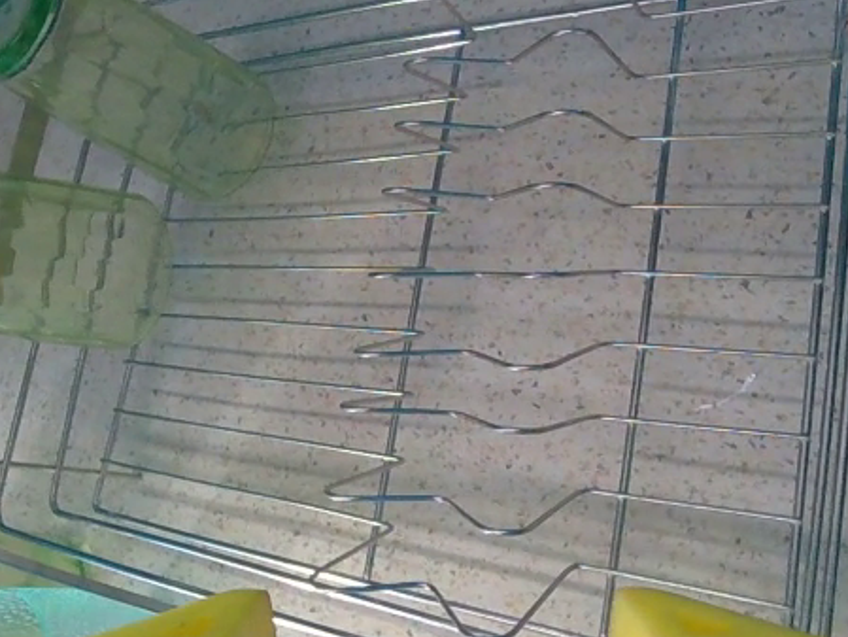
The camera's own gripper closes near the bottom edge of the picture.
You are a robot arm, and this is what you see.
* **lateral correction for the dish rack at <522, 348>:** right
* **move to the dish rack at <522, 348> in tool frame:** right: 41 mm / down: 82 mm / forward: 249 mm
